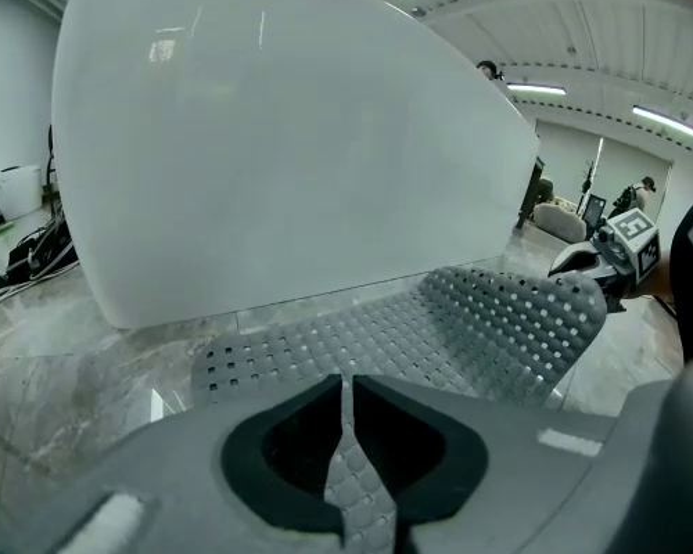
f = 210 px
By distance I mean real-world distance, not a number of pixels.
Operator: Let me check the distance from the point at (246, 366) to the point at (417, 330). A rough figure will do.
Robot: about 12 inches
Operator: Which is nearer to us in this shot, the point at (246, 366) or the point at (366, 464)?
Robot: the point at (366, 464)
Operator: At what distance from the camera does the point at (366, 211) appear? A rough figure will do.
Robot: about 15 inches
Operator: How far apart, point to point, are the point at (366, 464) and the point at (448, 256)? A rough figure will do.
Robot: about 24 inches
